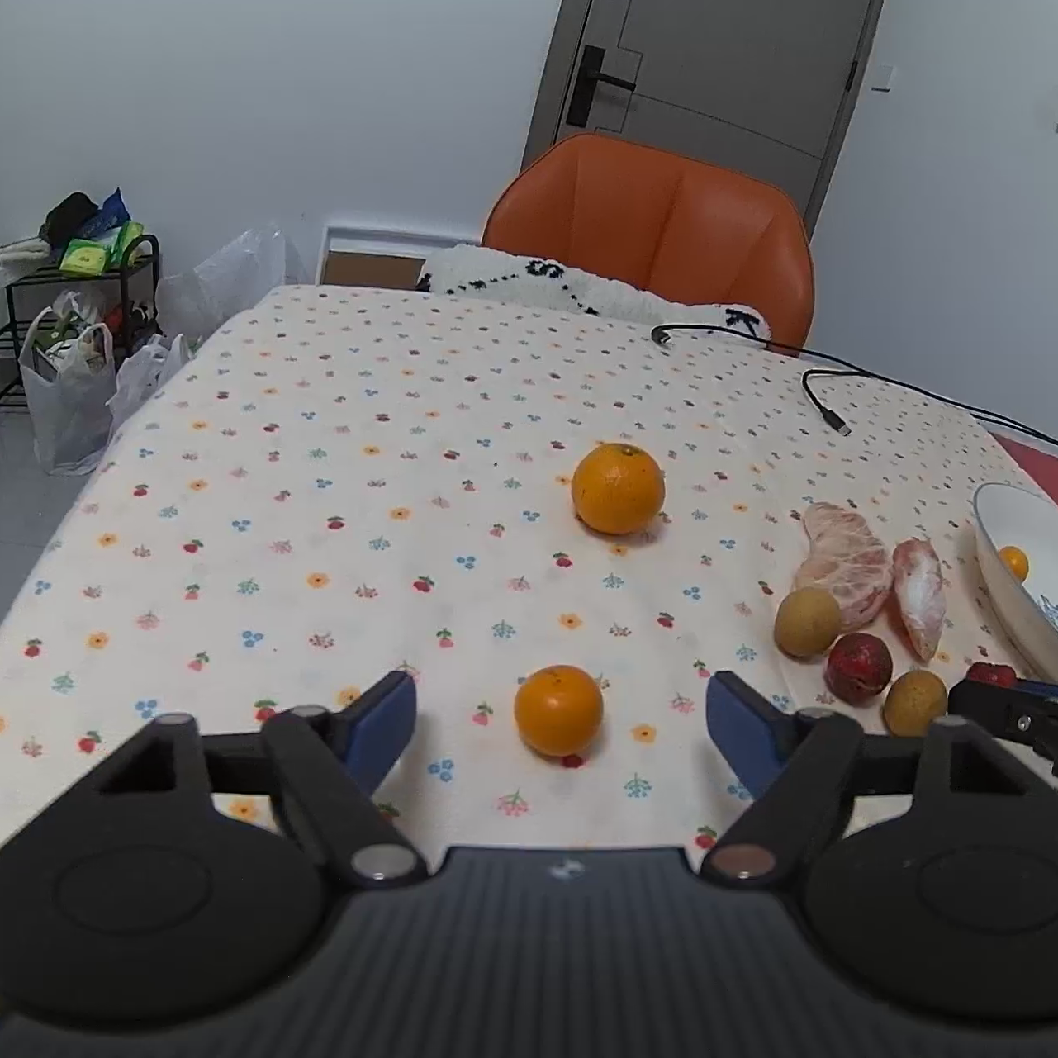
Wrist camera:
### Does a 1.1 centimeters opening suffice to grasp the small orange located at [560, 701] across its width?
nope

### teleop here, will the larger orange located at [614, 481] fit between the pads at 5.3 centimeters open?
yep

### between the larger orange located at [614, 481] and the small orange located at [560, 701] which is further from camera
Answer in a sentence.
The more distant is the larger orange.

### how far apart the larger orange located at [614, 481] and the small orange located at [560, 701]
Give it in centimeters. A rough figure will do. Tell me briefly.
About 11 centimeters apart.

